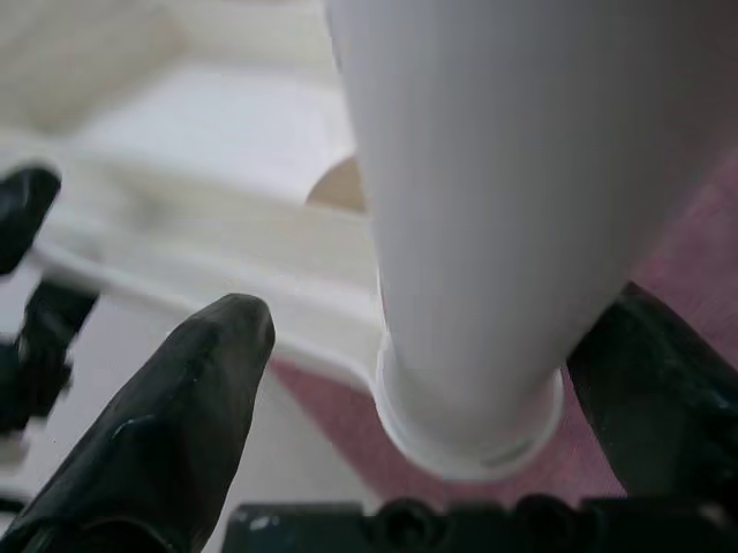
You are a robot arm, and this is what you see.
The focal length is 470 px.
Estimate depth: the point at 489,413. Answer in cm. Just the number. 8.5
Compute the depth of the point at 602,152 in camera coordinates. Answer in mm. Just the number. 51
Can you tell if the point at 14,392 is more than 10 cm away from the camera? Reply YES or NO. YES
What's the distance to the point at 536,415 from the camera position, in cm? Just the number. 8.8
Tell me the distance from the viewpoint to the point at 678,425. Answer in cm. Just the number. 6.5
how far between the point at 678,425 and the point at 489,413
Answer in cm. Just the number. 2.9
